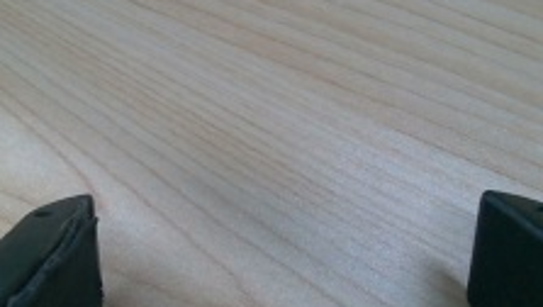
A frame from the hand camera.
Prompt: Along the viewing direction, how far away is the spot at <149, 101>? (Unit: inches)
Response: 5.0

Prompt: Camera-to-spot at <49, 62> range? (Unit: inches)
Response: 5.3

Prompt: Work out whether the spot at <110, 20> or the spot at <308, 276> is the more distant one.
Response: spot at <110, 20>

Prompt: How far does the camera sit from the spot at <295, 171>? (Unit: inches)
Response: 4.7

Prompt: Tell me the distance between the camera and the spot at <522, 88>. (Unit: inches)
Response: 5.3

